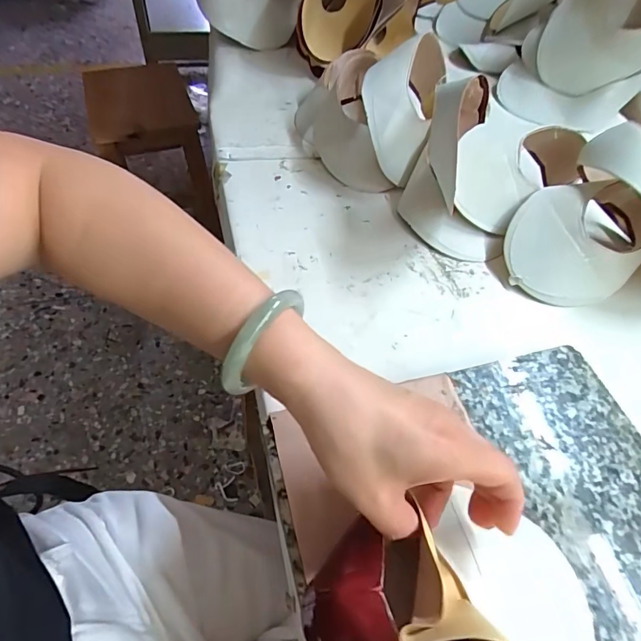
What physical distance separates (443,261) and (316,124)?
0.870ft

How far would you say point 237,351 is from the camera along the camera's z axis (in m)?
0.228

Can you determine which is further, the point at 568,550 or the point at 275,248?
the point at 275,248

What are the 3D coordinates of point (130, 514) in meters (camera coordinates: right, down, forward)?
(-0.172, 0.177, 0.406)

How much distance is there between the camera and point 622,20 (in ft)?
1.948

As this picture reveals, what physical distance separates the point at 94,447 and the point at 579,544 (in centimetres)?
103.8

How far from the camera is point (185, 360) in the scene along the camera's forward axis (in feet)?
3.900

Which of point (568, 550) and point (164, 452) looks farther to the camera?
point (164, 452)

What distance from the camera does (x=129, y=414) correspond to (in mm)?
1098

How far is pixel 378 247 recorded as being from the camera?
1.575ft

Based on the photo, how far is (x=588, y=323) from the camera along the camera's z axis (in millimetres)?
439

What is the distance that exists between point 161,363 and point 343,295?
87.6 centimetres

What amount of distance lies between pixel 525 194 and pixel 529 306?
12.7 cm

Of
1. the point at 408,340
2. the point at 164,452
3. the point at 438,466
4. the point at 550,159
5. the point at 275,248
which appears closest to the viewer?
the point at 438,466

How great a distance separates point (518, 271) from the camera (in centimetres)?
45.5

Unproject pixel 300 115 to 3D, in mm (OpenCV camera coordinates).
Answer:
(-27, -282, 615)

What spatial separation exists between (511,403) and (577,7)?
0.606 m

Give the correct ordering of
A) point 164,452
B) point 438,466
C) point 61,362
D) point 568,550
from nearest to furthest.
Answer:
point 438,466 < point 568,550 < point 164,452 < point 61,362

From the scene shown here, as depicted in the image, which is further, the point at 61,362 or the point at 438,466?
the point at 61,362

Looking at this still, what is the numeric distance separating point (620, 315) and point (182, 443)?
36.34 inches

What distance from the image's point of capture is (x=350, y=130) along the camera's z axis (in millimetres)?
554

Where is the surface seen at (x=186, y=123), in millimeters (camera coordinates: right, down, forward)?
(-315, -461, 1046)

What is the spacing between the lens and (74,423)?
108.7cm
